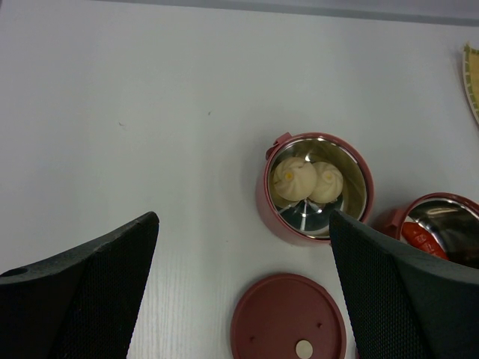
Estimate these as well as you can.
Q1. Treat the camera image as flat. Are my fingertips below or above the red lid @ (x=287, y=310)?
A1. above

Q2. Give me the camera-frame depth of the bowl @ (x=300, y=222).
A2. 41 centimetres

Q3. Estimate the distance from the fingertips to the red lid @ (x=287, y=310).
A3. 28 centimetres

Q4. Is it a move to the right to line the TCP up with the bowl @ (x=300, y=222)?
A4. yes

